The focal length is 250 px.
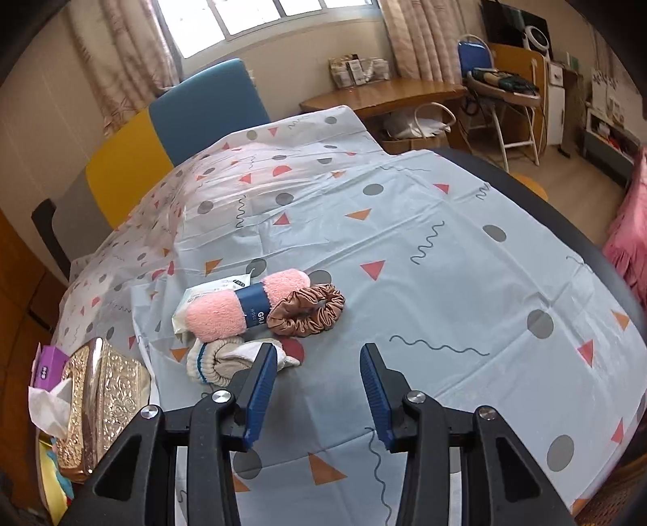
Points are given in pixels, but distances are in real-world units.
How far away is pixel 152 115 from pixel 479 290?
105.7 centimetres

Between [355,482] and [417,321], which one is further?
[417,321]

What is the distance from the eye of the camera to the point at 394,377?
89mm

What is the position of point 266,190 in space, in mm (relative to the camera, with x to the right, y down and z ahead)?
(-90, -161, 404)

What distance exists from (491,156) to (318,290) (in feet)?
5.124

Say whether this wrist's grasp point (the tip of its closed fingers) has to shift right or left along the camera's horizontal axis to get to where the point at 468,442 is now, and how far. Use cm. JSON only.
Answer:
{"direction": "right", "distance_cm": 5.1}

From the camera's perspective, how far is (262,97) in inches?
35.11

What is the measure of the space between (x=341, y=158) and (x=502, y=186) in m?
0.311

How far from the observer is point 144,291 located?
0.382m

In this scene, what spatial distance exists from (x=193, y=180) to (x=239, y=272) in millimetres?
323

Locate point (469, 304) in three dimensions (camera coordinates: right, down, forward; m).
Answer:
(0.141, 0.020, 0.200)

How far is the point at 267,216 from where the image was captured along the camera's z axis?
37.9 centimetres

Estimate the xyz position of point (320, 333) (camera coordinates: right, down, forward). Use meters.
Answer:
(0.002, 0.049, 0.236)

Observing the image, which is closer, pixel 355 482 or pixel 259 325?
pixel 355 482

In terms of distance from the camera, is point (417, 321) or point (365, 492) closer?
point (365, 492)

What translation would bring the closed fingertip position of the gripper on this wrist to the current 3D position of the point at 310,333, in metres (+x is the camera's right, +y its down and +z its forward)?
(-0.008, 0.012, 0.106)

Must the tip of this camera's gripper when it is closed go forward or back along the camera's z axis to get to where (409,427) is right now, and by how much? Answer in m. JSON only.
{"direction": "back", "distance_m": 0.063}

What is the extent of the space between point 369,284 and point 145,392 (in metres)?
0.304

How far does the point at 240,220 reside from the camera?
0.377 meters

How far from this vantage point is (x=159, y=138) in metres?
0.648

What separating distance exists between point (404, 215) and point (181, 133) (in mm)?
825

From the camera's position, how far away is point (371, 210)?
32.0cm

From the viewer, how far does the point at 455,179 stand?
307 mm

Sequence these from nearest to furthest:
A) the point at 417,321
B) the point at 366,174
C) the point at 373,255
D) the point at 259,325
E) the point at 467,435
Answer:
the point at 467,435 → the point at 417,321 → the point at 259,325 → the point at 373,255 → the point at 366,174

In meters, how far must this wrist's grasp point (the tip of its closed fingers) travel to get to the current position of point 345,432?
0.094

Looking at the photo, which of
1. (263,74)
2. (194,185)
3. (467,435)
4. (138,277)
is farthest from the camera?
(263,74)

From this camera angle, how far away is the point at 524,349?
153mm
